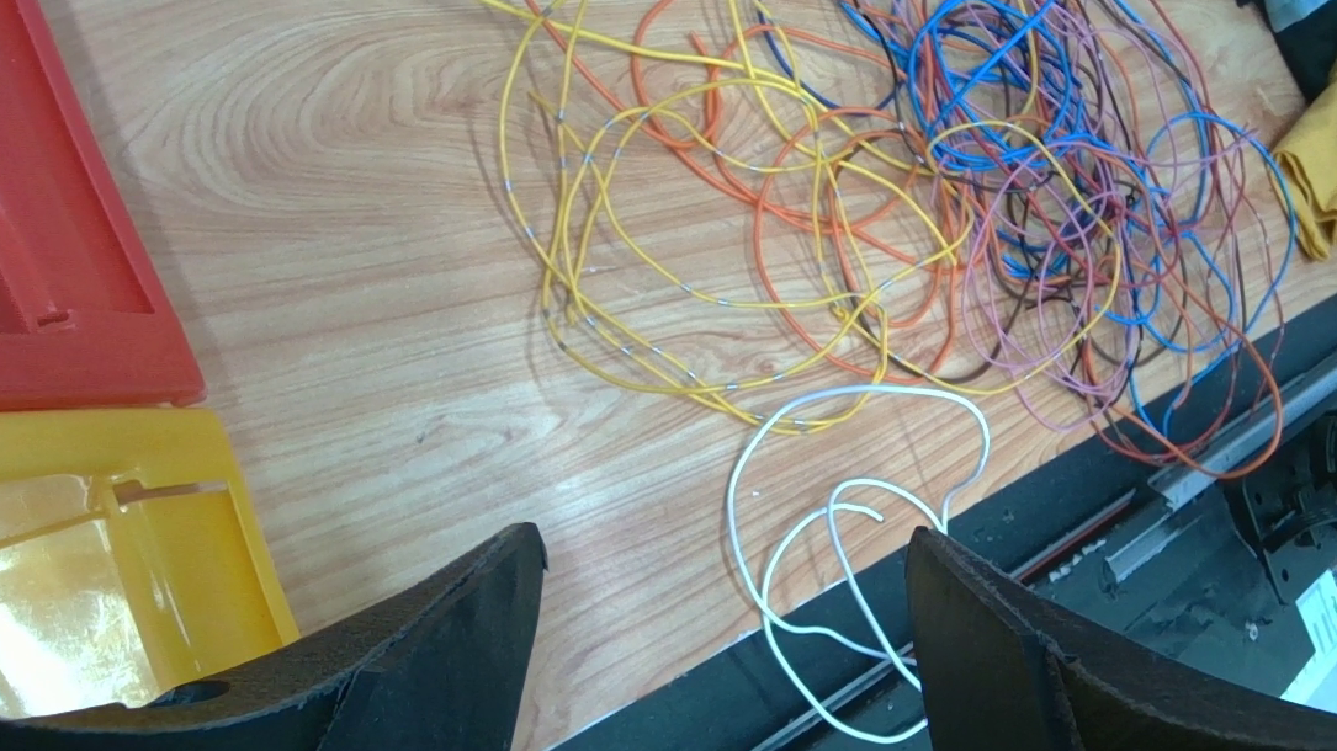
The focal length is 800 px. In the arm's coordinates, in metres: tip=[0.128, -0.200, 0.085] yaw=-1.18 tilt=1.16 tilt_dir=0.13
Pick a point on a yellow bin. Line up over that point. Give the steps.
Yellow bin: at (105, 594)
Spot straight below the gripper: (575, 572)
Error right in the picture ≈ -0.098 m
Error up in the picture ≈ -0.009 m
Picture right, in the arm's axes = (cos(yaw), sin(yaw)) = (cos(-1.18), sin(-1.18)) = (0.381, -0.925)
Picture up, in the arm's axes = (-sin(yaw), cos(yaw)) = (0.925, 0.381)
Move = error right × picture right + error up × picture up = -0.098 × (0.381, -0.925) + (-0.009) × (0.925, 0.381) = (-0.046, 0.087) m
New position = tip + move = (0.128, -0.200) + (-0.046, 0.087) = (0.082, -0.113) m
Length of the move = √((-0.046)² + 0.087²) = 0.098 m
Lined up before moving (within 0.02 m)? 0.098 ≥ 0.02, so no
